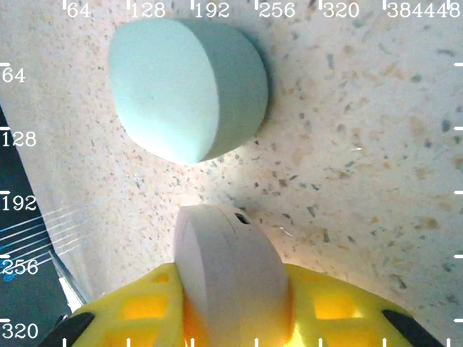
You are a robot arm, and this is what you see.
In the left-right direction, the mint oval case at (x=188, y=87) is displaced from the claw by 1.2 centimeters left.
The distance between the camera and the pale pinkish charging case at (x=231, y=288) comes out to 6.7 centimeters.
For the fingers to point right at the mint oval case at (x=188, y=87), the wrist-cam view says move up.
